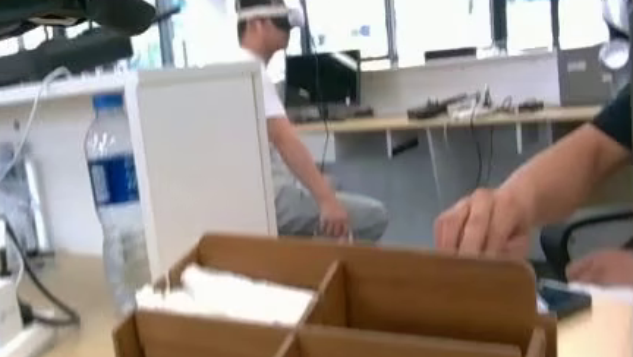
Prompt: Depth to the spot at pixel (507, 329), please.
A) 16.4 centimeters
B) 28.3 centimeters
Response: B) 28.3 centimeters

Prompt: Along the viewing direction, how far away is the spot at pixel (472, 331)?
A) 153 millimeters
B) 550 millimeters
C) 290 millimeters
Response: C) 290 millimeters

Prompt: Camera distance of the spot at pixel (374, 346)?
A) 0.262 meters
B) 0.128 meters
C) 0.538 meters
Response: A) 0.262 meters

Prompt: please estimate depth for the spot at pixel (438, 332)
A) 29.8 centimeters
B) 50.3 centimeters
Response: A) 29.8 centimeters

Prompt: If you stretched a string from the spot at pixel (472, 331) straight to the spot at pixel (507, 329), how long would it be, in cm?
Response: 1.5 centimeters.

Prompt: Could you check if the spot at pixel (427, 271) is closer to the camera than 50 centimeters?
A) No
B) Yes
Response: B) Yes

